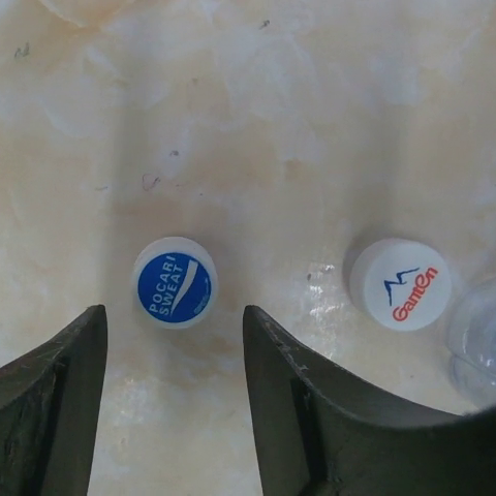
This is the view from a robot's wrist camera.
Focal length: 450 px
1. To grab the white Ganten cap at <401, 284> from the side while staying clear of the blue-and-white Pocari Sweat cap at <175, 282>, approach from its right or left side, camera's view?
right
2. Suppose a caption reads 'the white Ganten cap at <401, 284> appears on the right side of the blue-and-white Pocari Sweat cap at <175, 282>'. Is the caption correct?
yes
